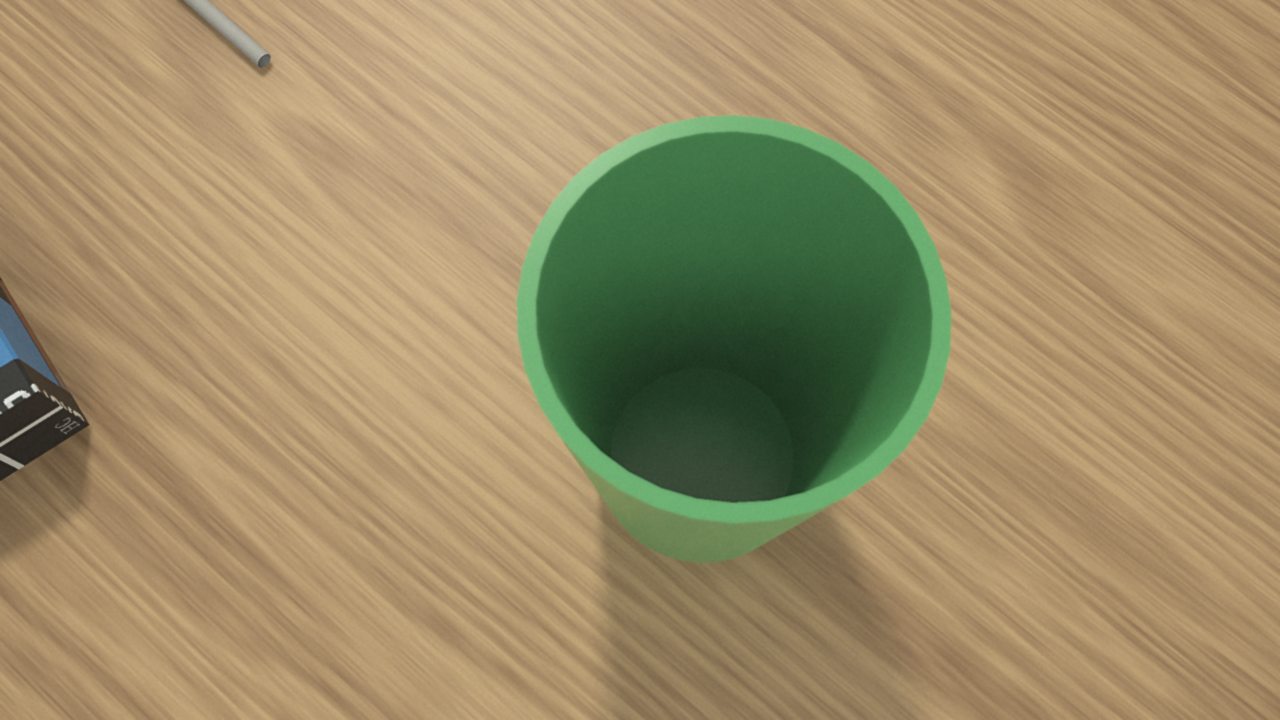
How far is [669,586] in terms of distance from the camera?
279mm

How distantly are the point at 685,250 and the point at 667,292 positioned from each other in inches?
0.62

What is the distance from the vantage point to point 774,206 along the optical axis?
0.735 feet

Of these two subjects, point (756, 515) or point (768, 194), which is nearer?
point (756, 515)

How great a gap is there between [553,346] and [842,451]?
0.197 feet

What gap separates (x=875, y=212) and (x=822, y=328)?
4.4 centimetres

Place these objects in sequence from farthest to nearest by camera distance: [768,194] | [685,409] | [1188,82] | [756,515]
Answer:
[1188,82], [685,409], [768,194], [756,515]

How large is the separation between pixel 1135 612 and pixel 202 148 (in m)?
0.247

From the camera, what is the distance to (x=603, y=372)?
0.851 ft

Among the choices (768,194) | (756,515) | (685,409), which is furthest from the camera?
(685,409)

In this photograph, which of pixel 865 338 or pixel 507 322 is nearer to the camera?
pixel 865 338

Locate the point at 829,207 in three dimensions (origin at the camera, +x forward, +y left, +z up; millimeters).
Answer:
(216, -33, 26)

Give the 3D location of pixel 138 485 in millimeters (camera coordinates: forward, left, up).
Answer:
(286, 114, -29)

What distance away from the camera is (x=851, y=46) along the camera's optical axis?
0.324 m

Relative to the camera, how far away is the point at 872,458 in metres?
0.189

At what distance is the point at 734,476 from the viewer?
0.283 metres

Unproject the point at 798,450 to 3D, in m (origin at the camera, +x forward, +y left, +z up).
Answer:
(0.280, -0.035, -0.020)

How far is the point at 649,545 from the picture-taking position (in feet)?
0.893

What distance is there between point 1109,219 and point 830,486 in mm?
158

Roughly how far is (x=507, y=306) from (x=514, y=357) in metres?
0.013

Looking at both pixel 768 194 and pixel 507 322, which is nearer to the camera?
pixel 768 194

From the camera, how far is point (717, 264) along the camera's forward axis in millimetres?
247

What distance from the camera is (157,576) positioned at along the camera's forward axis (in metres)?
0.279
